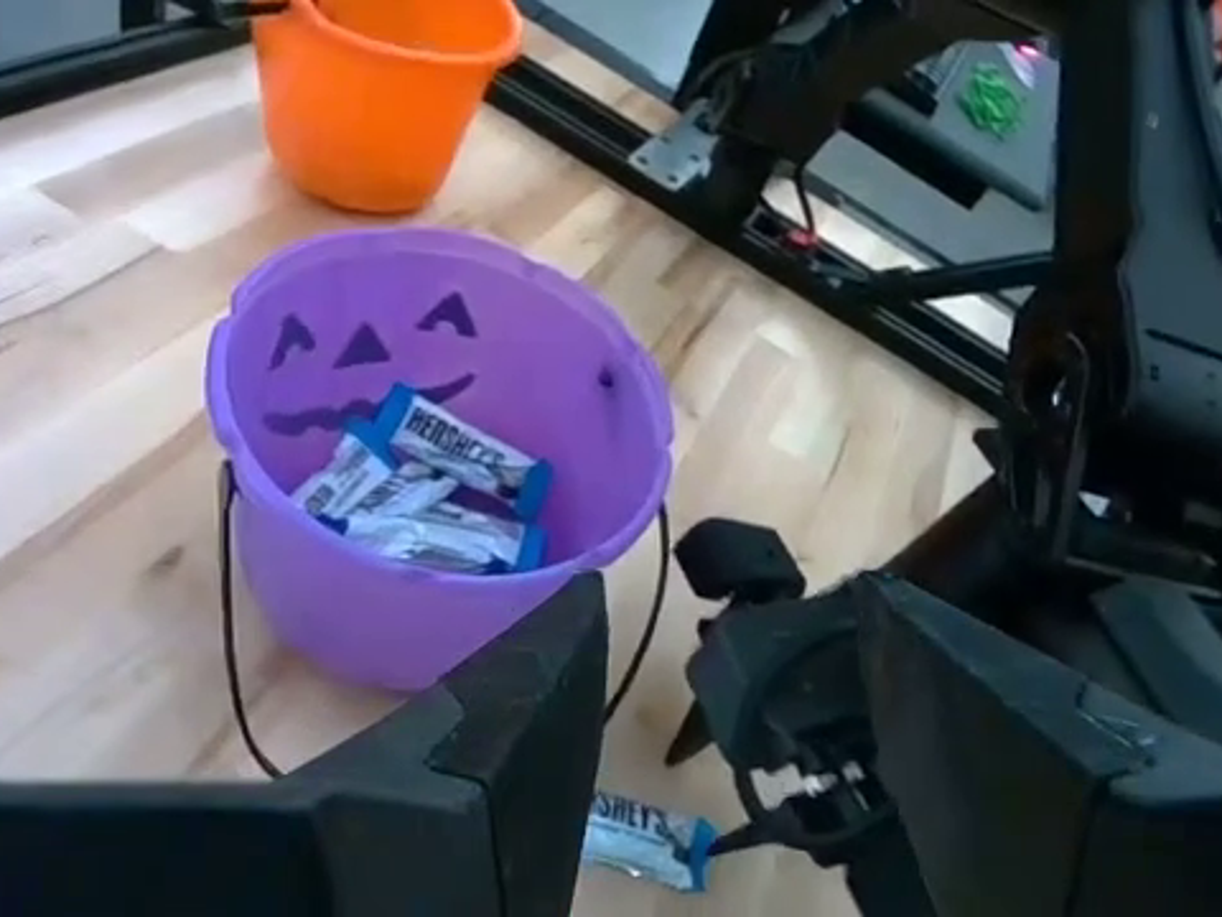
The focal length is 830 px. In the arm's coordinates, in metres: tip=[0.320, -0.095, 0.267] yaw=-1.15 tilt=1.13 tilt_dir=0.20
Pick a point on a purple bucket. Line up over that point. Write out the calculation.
Purple bucket: pixel (439, 436)
Going straight down, the gripper lands: below the image
Offset right in the image ≈ -0.026 m
Offset up in the image ≈ 0.229 m
Image right, in the arm's axes = (cos(yaw), sin(yaw)) = (cos(-1.15), sin(-1.15)) = (0.408, -0.913)
Image up, in the arm's axes = (-sin(yaw), cos(yaw)) = (0.913, 0.408)
Move = offset right · image right + offset up · image up = -0.026 · (0.408, -0.913) + 0.229 · (0.913, 0.408) = (0.198, 0.117) m
Goal = tip + move = (0.320, -0.095) + (0.198, 0.117) = (0.518, 0.022) m
Length of the move = √(0.198² + 0.117²) = 0.230 m
Lined up already (within 0.02 m)? 0.230 ≥ 0.02, so no
